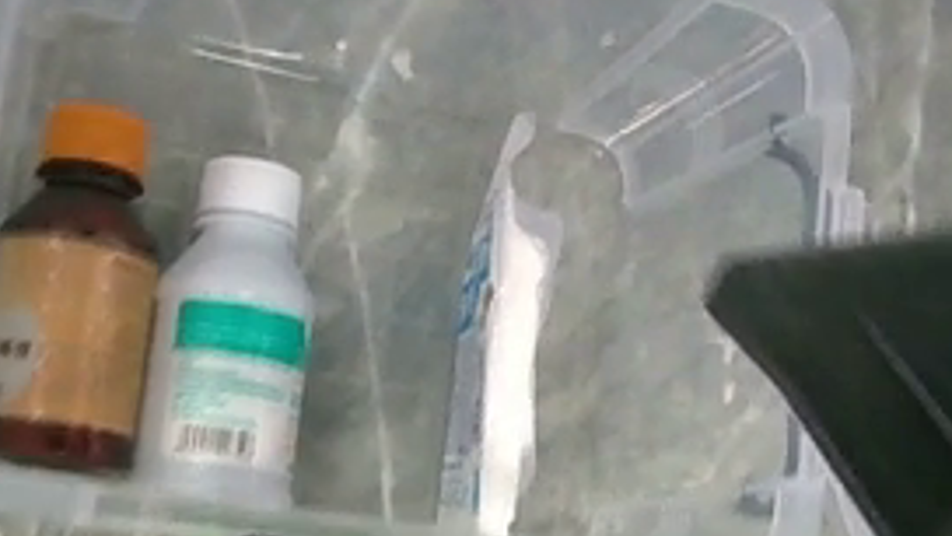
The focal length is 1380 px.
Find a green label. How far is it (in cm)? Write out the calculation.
Position in the image: (211, 327)
Opposite edges: (180, 321), (304, 343)
Size in pixels = sqrt((304 - 180)**2 + (343 - 321)**2) = 126 px
Physical size ~ 3.4 cm
Depth = focal length * physical size / size in pixels = 1380 * 3.4 / 126 = 37.2 cm
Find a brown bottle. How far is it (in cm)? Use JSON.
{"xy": [71, 260], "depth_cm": 36.0}
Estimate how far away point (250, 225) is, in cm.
38.7
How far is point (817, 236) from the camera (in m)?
0.366
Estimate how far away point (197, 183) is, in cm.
42.2
